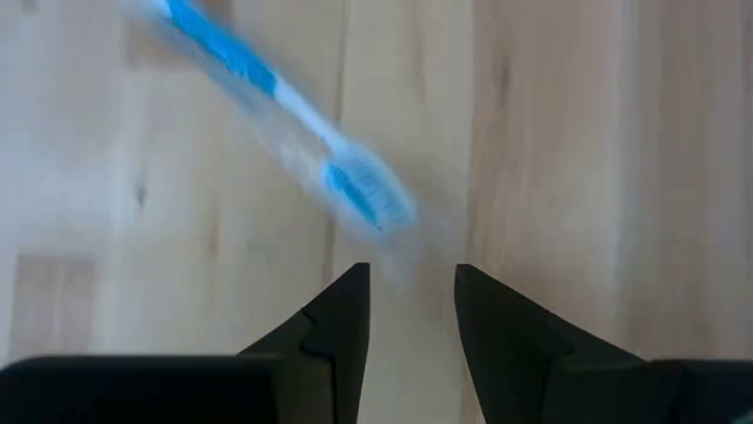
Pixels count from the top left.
Q1. Distance, please: fingertips to the toothbrush.
[a] 0.036 m [b] 0.070 m [c] 0.019 m
A1. a

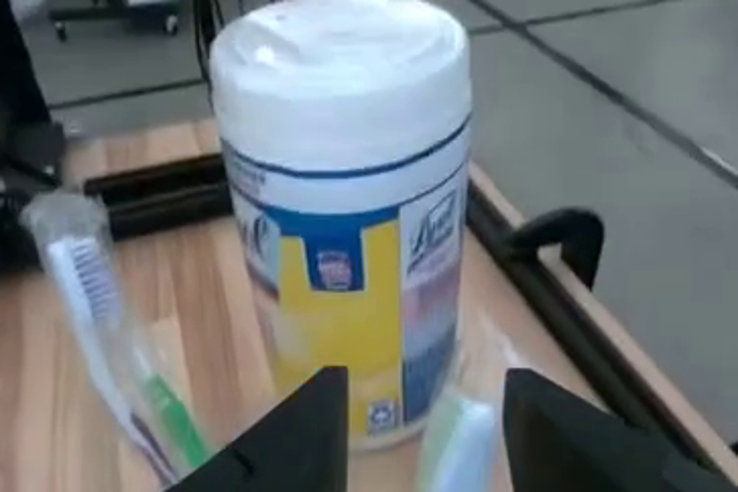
Q2. Distance, please: fingertips to the white cap.
[a] 0.086 m [b] 0.166 m [c] 0.045 m
A2. b

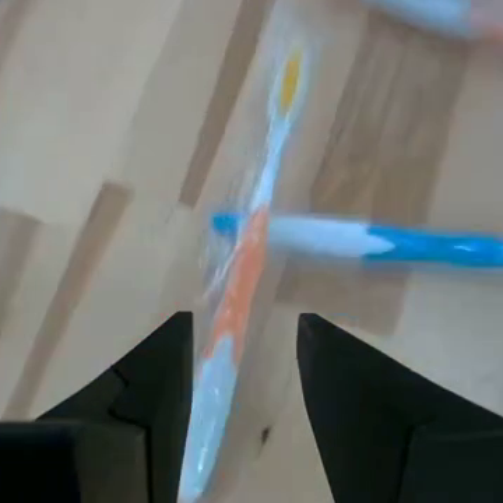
Q3. Distance, please: fingertips to the toothbrush seen at (x=217, y=376).
[a] 0.073 m [b] 0.117 m
A3. a

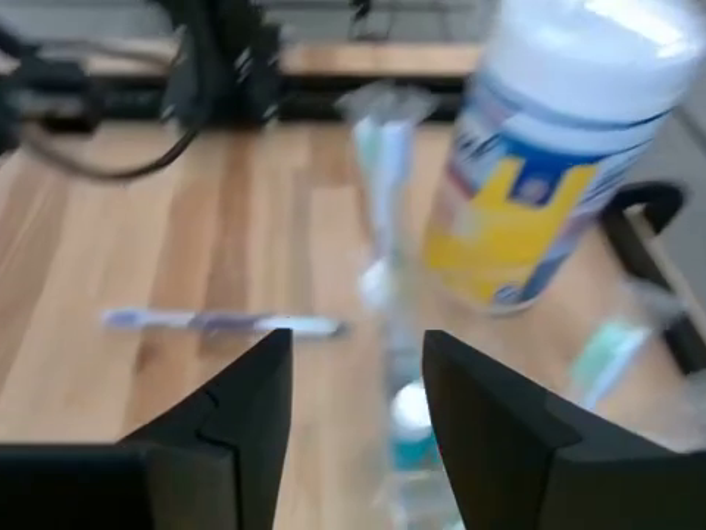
Q4. Distance, please: fingertips to the toothbrush seen at (x=134, y=318).
[a] 0.162 m [b] 0.551 m [c] 0.298 m [d] 1.018 m
A4. c

